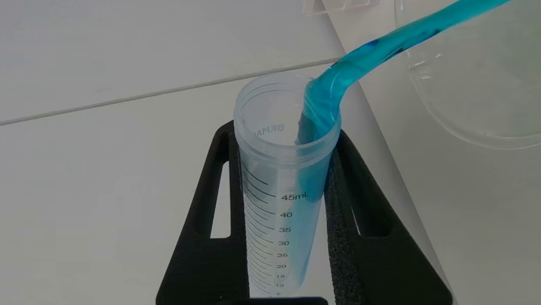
Euclidean distance point (x=170, y=159) to point (x=181, y=203) (cm)	5.3
true distance point (x=152, y=153) to point (x=121, y=270) (cm)	12.5
viewer distance to point (x=126, y=3) (cm)	45.9
point (x=121, y=270) camera depth (cm)	32.3
farther one between point (x=352, y=106) and point (x=181, y=203)	point (x=352, y=106)
point (x=170, y=159) range from camera (cm)	37.4
range point (x=126, y=3) to point (x=524, y=7) (cm)	45.2
